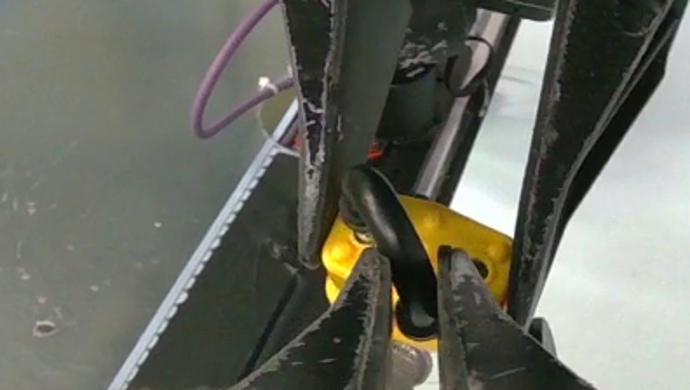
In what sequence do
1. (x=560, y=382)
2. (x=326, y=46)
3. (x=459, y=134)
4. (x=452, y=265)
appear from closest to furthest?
(x=560, y=382), (x=452, y=265), (x=326, y=46), (x=459, y=134)

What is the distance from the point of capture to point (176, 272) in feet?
1.602

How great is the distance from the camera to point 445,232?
0.170m

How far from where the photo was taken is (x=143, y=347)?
45.4cm

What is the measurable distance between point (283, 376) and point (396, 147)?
454 mm

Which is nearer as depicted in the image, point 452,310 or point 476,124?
point 452,310

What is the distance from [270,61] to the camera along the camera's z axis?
24.26 inches

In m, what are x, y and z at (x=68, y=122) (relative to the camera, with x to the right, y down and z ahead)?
(-0.207, -0.055, 0.589)

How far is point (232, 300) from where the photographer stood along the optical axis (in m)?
0.469

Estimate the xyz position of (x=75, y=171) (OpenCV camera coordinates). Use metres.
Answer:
(-0.190, -0.017, 0.555)

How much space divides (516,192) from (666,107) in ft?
0.491

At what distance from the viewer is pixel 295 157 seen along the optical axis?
0.542m

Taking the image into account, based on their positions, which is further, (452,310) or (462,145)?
(462,145)

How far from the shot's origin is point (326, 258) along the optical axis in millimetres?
174

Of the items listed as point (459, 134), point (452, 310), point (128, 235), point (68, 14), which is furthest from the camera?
point (68, 14)

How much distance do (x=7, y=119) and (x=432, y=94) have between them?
0.328 meters

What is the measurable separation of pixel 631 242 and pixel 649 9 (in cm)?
38.0

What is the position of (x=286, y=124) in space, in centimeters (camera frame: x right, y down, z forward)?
(-4.2, -5.3, 56.9)

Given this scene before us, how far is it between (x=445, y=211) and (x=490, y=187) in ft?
1.151

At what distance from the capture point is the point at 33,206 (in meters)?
0.537

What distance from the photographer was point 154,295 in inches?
18.86

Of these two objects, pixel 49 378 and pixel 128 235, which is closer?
pixel 49 378

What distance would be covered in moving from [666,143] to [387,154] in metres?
0.205
